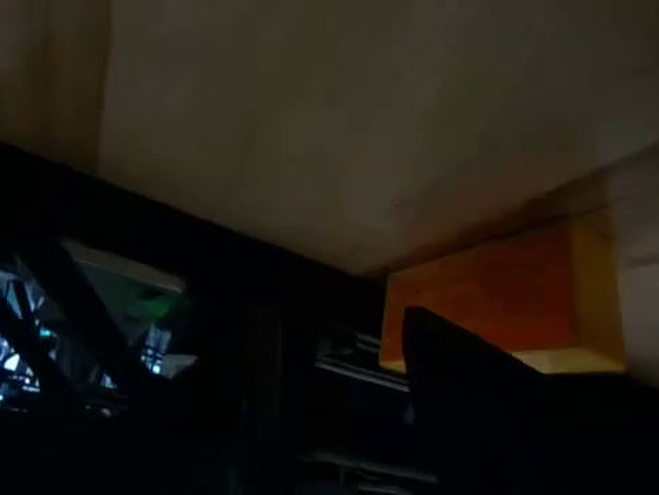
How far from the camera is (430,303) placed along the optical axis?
132 mm

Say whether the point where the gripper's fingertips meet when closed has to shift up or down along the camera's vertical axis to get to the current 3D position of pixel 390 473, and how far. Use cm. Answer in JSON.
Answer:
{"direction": "down", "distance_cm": 28.3}

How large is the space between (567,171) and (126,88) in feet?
0.308

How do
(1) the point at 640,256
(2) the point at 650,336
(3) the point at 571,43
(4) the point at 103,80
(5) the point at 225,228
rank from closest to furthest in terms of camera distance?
(3) the point at 571,43
(4) the point at 103,80
(1) the point at 640,256
(5) the point at 225,228
(2) the point at 650,336

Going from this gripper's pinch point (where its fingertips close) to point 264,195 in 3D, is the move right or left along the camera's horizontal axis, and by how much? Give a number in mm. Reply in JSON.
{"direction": "left", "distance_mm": 23}

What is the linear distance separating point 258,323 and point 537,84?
2.64 inches

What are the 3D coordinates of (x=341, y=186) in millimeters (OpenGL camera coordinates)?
(3, 15, -113)

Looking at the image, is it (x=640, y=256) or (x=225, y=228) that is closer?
(x=640, y=256)

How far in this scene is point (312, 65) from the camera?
79 millimetres

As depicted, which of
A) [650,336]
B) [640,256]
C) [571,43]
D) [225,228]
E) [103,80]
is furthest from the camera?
[650,336]

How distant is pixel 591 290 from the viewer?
0.339 ft

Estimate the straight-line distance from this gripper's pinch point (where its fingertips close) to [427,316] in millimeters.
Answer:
21

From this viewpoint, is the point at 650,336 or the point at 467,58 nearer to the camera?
the point at 467,58

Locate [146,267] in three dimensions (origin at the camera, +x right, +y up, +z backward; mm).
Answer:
(-56, -6, -131)

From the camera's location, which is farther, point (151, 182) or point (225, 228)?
point (225, 228)

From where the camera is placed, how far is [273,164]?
10.9 cm

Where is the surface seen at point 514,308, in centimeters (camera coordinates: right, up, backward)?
(4.4, -1.5, -11.0)

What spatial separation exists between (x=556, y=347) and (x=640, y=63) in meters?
0.058

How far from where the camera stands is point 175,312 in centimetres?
14.6

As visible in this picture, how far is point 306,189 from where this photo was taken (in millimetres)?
116

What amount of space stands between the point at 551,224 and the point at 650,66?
48 mm

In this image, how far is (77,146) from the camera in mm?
114

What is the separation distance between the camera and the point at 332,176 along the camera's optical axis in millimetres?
110

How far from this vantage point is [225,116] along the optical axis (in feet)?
0.312

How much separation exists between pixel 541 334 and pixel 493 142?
45 mm

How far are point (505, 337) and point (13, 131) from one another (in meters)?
0.136

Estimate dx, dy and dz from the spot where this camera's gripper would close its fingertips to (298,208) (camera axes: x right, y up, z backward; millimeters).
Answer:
(-13, 31, -17)
